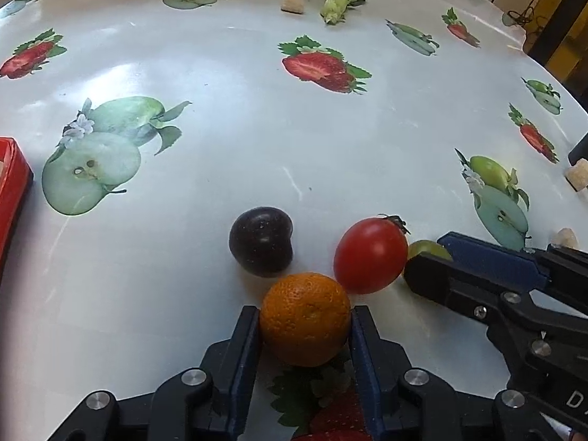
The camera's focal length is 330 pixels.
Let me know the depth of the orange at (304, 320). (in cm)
10.3
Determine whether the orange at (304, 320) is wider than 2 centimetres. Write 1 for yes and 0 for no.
1
